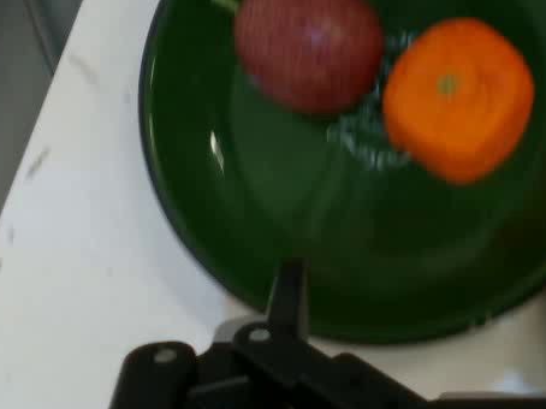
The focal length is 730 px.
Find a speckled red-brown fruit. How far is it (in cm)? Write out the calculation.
Pixel: (308, 34)
Opposite edges: (235, 18), (379, 66)
Size in pixels = √((379 - 235)² + (66 - 18)²) = 152 px
Physical size ≈ 6.5 cm
Distance = focal length × physical size / size in pixels = 730 × 6.5 / 152 = 31.2 cm
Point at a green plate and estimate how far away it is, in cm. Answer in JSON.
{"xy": [415, 256], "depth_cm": 32.3}
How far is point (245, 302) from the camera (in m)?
0.31
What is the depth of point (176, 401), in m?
0.11
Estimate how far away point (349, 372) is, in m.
0.11
